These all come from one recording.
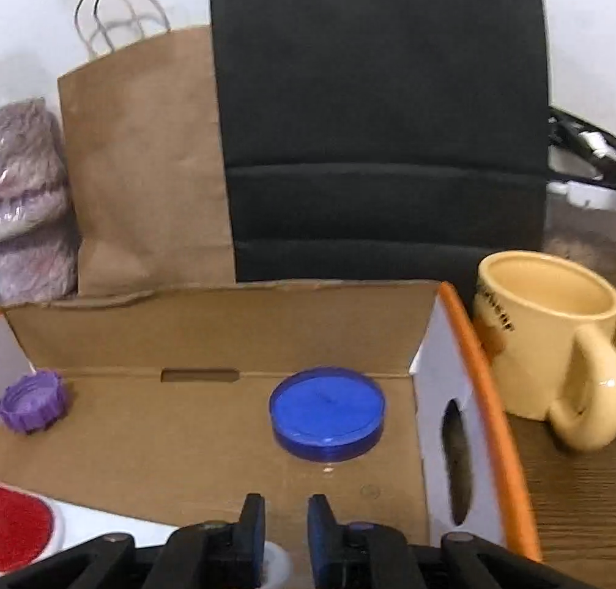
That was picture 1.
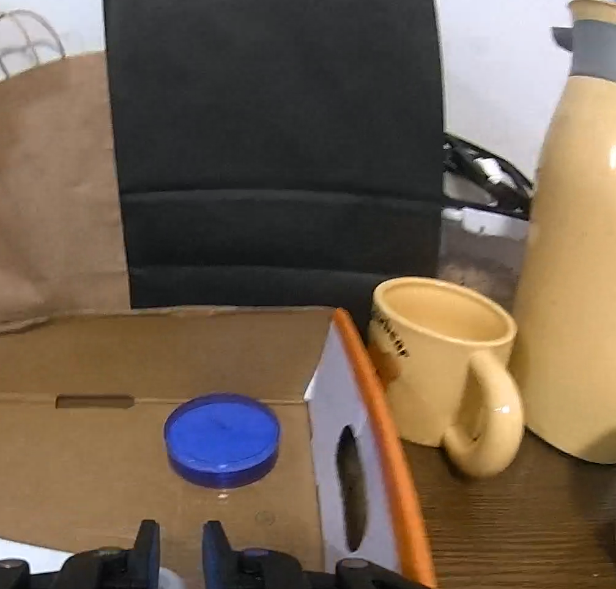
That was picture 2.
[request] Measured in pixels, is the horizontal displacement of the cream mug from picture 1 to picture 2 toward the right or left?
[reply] left
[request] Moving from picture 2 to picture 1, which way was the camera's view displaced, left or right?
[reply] left
